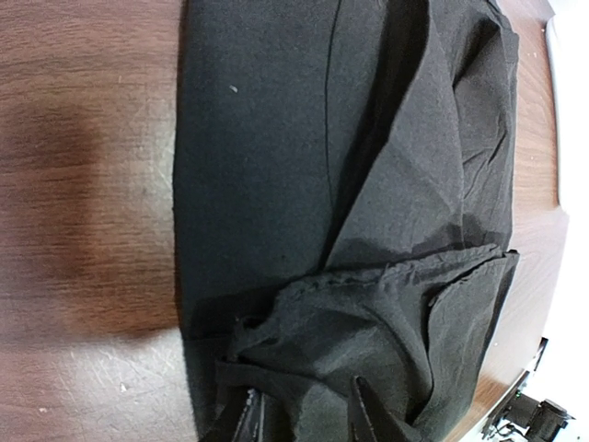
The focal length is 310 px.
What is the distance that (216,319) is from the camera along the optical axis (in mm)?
111

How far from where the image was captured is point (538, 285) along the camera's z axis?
387 mm

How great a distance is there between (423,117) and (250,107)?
0.232ft

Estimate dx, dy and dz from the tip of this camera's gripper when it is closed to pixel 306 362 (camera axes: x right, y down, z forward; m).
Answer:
(0.000, -0.004, 0.016)

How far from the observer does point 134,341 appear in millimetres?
98

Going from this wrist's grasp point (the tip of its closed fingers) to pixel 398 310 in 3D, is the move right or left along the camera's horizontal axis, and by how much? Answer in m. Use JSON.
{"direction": "right", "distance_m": 0.042}

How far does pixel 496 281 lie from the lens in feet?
0.650

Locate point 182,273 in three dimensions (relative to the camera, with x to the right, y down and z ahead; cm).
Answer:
(-4.2, 1.5, 10.2)

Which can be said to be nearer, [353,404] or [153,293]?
[353,404]

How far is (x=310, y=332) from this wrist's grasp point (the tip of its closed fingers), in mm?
26

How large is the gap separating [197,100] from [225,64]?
15mm

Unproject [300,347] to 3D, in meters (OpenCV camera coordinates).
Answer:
(-0.001, 0.044, 0.112)

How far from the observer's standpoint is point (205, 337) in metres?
0.111

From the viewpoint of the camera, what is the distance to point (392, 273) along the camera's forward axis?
134 millimetres

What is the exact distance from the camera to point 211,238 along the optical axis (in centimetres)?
10.4

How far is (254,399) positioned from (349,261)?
0.070 m

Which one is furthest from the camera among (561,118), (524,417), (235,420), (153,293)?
(524,417)

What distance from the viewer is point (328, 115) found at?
0.113m

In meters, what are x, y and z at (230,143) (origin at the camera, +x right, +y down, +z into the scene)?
(-0.024, -0.029, 0.099)

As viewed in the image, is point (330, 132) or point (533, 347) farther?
point (533, 347)

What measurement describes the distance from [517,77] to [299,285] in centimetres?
29.7

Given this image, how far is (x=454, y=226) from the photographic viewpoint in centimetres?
16.3

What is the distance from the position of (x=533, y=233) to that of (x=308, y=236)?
343mm

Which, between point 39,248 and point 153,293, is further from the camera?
point 153,293

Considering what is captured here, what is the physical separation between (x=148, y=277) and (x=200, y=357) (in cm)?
3.9

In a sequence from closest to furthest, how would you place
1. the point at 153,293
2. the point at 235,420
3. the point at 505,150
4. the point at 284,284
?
1. the point at 235,420
2. the point at 153,293
3. the point at 284,284
4. the point at 505,150

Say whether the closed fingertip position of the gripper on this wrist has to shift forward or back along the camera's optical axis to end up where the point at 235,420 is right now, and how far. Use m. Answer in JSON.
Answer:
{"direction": "back", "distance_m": 0.027}
